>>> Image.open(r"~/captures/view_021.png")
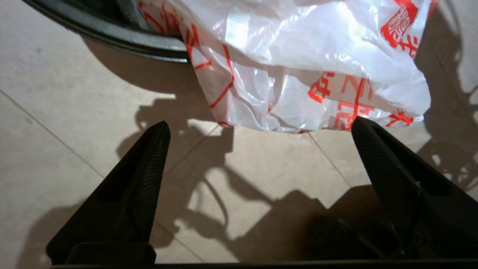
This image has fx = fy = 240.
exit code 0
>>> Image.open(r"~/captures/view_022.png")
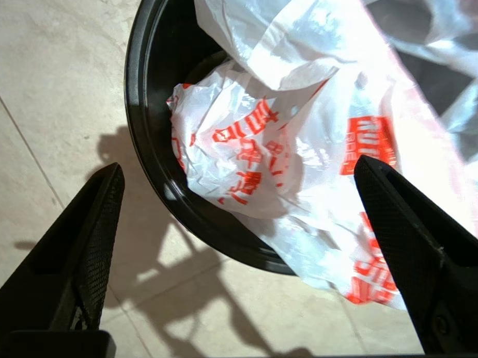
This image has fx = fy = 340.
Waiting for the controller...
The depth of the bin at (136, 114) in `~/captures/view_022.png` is 8.3 inches.
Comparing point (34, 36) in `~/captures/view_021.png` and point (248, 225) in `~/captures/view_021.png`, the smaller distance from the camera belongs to point (34, 36) in `~/captures/view_021.png`.
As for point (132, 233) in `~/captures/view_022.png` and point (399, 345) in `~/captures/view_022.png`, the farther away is point (399, 345) in `~/captures/view_022.png`.
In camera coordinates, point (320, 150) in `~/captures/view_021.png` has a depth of 18.3 inches.
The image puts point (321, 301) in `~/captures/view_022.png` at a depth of 21.4 inches.
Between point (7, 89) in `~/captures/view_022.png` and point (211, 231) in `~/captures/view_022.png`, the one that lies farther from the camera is point (7, 89) in `~/captures/view_022.png`.
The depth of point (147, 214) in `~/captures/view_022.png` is 18.8 inches.
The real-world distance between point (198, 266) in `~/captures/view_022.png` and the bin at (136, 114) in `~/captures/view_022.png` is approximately 13.3 inches.
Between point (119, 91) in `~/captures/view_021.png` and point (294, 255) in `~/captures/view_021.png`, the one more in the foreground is point (119, 91) in `~/captures/view_021.png`.
